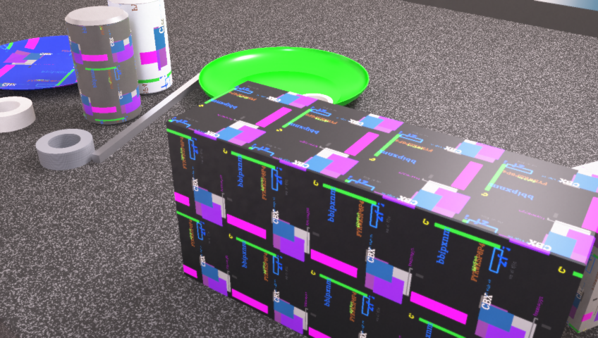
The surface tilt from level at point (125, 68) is 90°.
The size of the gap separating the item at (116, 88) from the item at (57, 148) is 4.3 cm.
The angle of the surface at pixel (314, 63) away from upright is 61°.
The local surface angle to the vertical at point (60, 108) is 90°.
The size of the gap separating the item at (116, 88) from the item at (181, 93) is 1.2 cm.
